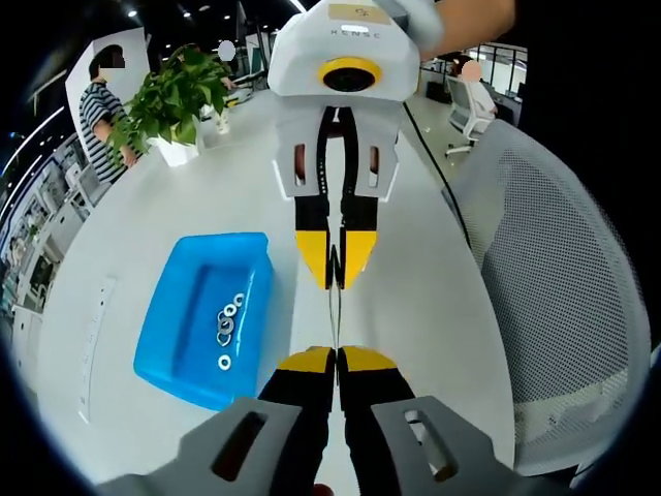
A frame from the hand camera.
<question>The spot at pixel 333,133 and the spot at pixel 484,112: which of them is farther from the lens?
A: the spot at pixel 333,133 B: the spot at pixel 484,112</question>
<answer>B</answer>
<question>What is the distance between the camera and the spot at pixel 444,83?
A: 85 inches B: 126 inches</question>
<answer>B</answer>
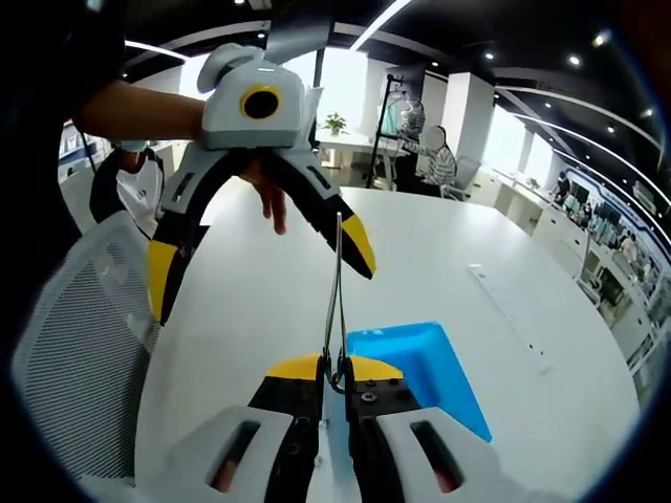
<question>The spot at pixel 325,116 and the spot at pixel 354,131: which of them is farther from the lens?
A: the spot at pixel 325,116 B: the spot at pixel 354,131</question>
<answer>B</answer>
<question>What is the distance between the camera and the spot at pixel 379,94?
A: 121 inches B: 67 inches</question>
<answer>A</answer>
